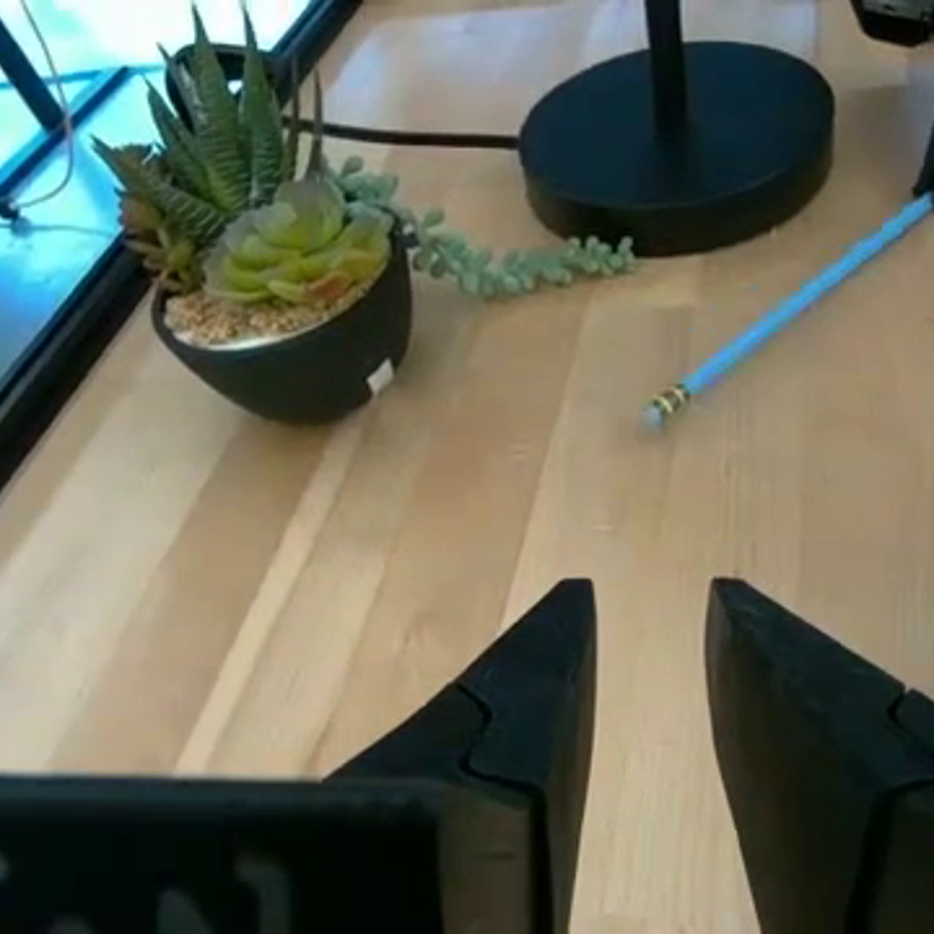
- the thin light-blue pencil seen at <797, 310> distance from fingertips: 10.5 inches
